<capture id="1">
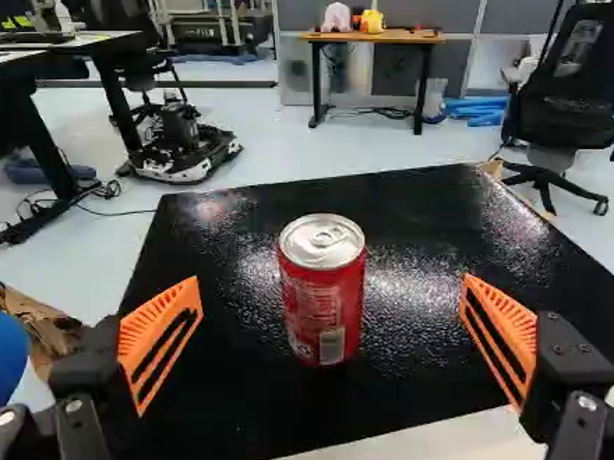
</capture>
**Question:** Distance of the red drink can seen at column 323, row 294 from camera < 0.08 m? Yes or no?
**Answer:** No.

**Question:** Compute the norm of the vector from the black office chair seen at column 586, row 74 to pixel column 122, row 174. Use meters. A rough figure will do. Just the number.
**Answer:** 2.6

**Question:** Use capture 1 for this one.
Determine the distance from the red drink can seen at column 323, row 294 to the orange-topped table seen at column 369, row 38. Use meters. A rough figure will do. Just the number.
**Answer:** 2.5

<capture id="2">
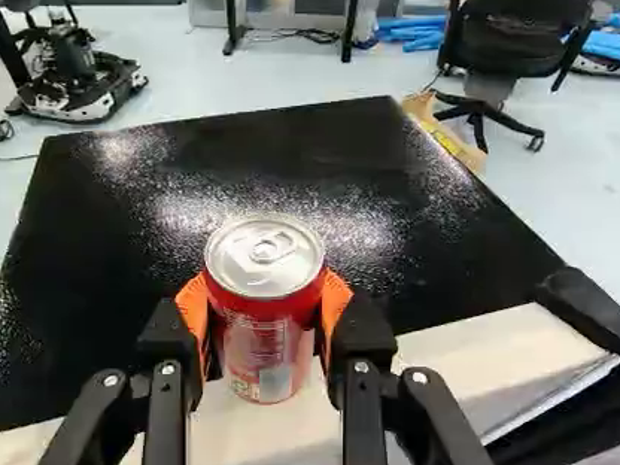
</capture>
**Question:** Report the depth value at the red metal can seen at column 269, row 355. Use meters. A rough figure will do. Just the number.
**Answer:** 0.2

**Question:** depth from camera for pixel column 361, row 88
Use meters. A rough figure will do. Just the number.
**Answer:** 2.3

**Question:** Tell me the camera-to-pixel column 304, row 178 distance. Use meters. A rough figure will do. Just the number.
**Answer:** 0.4

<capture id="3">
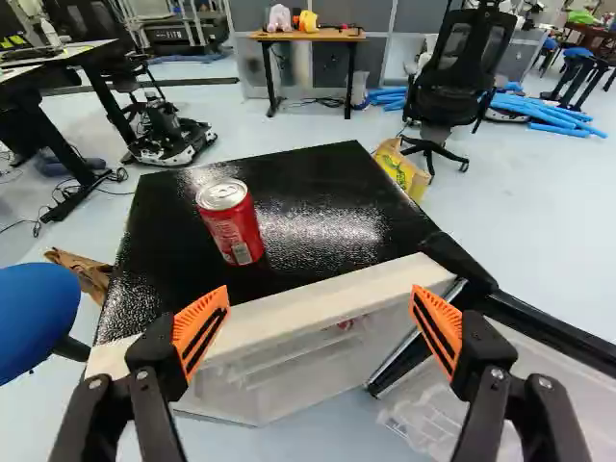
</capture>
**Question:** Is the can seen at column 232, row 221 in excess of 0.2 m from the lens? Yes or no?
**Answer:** Yes.

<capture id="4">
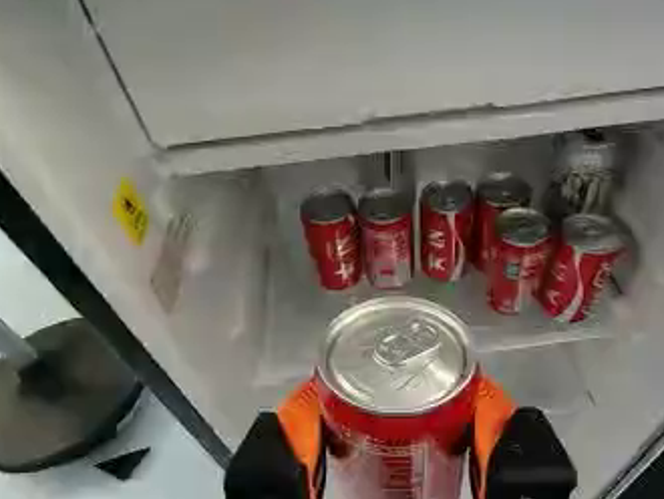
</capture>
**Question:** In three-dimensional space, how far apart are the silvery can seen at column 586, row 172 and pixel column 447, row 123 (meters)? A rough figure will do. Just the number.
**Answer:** 0.2

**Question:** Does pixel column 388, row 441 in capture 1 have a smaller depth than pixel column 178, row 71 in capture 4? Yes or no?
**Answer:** Yes.

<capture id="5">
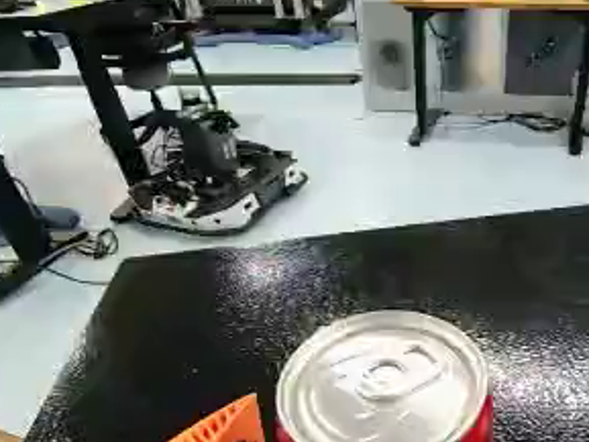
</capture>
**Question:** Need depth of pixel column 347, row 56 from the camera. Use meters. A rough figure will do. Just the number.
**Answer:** 4.7

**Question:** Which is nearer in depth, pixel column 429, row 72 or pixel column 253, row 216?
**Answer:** pixel column 253, row 216

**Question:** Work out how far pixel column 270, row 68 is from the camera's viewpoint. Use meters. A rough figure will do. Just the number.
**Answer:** 4.5

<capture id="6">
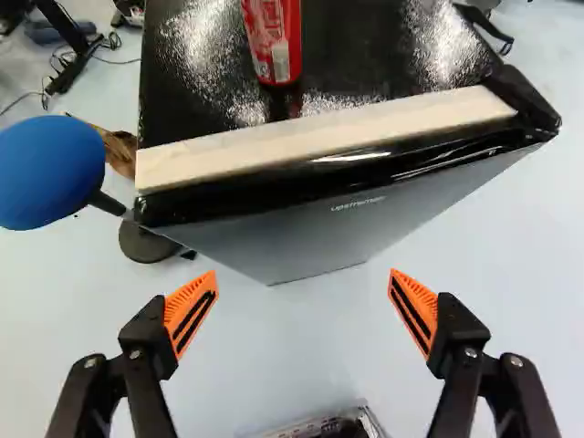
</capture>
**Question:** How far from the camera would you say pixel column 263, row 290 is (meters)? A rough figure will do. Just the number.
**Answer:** 1.0

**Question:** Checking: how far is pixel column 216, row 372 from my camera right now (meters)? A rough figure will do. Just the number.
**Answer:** 0.9

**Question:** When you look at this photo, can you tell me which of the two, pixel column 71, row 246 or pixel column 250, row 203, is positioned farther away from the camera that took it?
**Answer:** pixel column 71, row 246

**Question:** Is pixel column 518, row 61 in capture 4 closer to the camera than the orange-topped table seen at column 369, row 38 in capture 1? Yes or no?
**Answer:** Yes.

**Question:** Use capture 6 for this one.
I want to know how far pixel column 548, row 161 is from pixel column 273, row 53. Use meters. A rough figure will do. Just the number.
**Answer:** 1.7

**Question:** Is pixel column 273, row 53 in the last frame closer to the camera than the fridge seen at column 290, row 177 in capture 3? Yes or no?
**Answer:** Yes.

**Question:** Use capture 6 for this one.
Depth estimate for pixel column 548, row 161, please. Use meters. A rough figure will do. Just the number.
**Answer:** 1.2

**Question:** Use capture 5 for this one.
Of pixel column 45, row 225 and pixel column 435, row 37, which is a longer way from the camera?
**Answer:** pixel column 435, row 37

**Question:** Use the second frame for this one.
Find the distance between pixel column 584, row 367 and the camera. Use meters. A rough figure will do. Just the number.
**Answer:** 0.3

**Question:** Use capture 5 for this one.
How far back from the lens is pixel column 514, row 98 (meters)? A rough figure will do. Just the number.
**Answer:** 2.8

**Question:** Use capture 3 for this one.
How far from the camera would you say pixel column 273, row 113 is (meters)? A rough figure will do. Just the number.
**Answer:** 2.6

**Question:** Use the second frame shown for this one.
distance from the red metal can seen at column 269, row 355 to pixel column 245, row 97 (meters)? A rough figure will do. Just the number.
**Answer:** 2.2

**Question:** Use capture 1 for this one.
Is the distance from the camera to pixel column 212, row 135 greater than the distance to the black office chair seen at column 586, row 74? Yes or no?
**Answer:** Yes.

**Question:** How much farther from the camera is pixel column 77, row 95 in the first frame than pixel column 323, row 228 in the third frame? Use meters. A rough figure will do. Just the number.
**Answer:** 3.4

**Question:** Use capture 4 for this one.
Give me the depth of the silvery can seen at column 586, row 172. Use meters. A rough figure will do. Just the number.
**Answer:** 0.4

